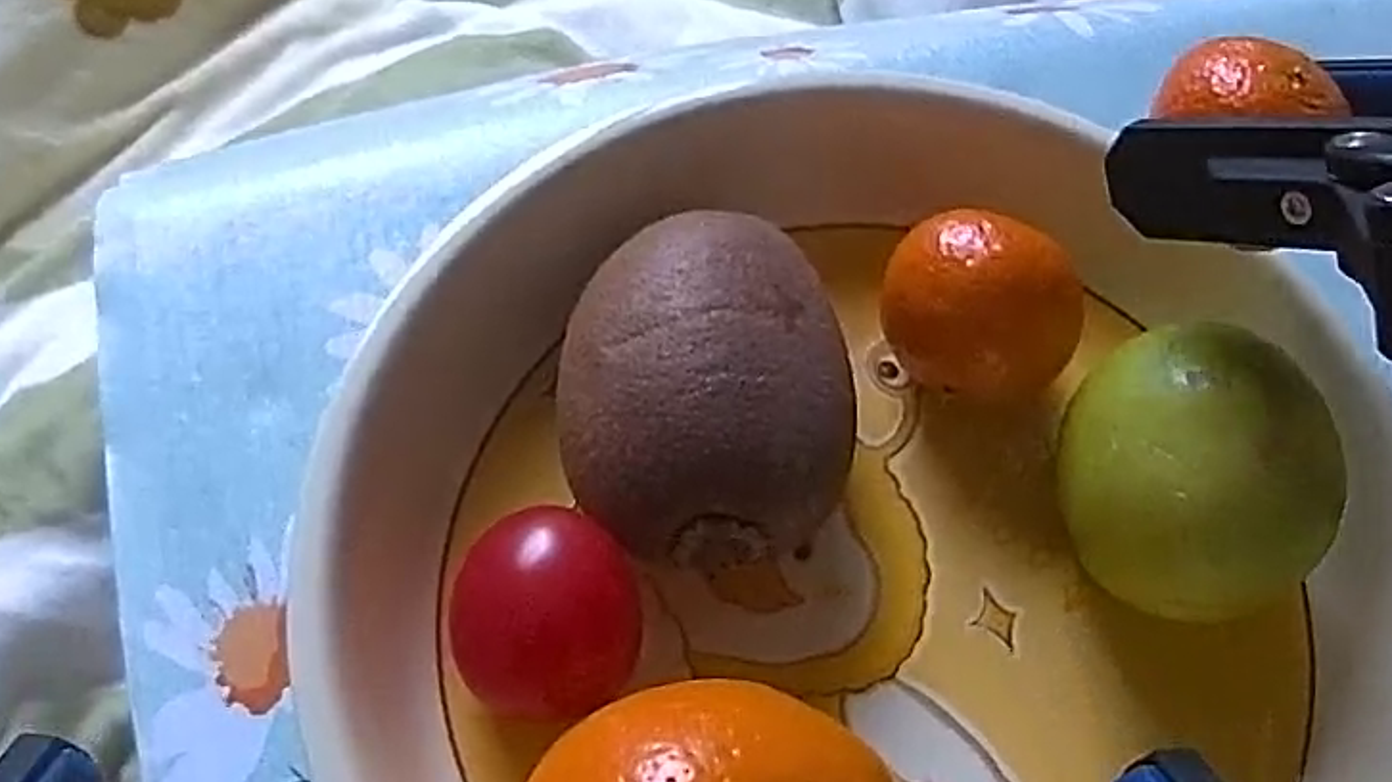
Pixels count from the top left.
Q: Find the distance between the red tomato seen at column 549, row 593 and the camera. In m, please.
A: About 0.175 m
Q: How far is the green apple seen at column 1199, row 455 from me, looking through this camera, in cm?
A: About 16.6 cm
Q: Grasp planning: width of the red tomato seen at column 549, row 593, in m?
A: About 0.029 m
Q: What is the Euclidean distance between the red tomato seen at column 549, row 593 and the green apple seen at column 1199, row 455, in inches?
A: About 4.0 in
